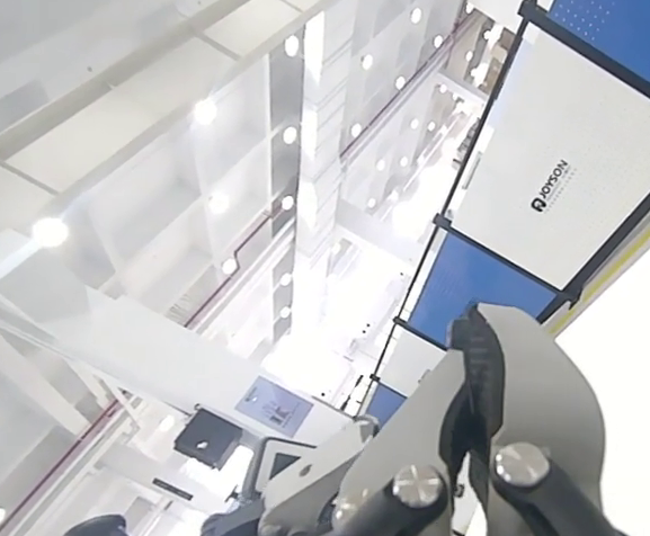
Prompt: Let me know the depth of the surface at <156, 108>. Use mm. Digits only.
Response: 6817

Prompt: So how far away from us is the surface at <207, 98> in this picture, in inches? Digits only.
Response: 295.5

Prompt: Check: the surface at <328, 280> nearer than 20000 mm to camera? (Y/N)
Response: Y

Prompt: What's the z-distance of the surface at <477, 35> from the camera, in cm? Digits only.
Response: 852.4

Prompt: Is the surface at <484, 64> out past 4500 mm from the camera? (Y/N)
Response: Y

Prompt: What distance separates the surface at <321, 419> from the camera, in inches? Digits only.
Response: 231.6

